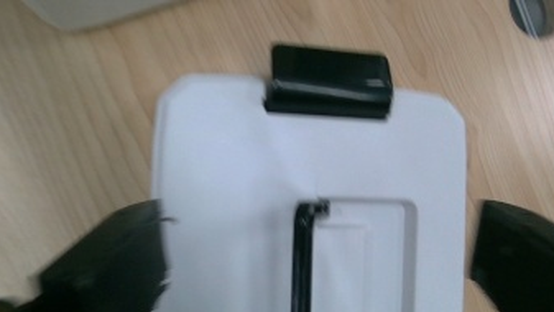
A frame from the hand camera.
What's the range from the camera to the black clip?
Somewhere near 183 millimetres.
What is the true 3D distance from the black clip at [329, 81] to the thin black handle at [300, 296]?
That's roughly 111 millimetres.
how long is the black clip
It's 64 millimetres long.
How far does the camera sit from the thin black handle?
About 183 millimetres.
